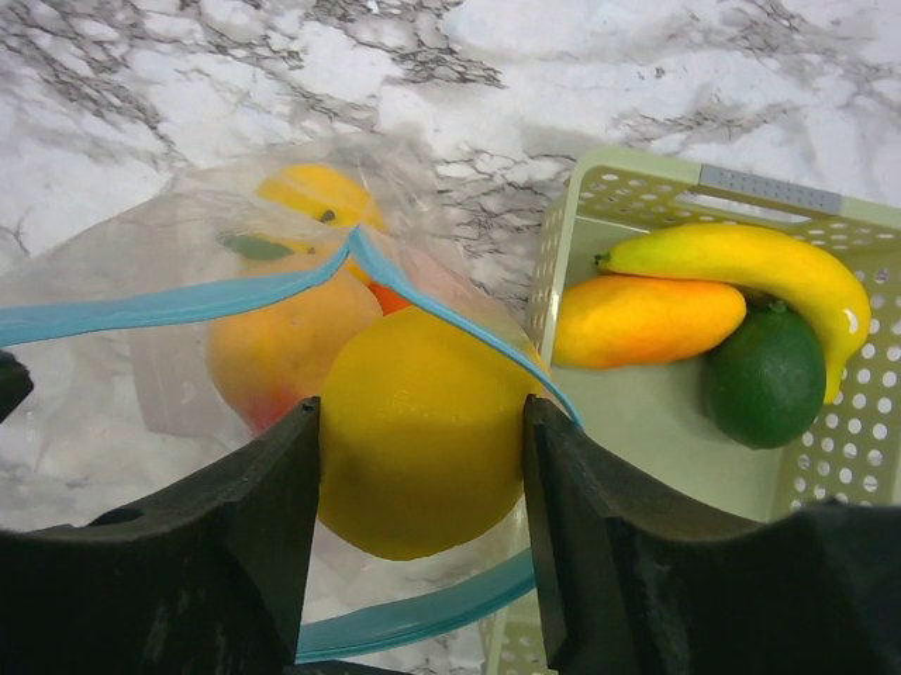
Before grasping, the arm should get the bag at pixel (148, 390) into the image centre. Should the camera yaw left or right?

left

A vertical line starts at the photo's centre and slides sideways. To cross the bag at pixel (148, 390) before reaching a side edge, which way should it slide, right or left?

left

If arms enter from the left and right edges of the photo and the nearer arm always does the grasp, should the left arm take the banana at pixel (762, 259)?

no

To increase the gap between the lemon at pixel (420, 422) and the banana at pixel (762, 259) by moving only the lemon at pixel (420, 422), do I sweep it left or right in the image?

left

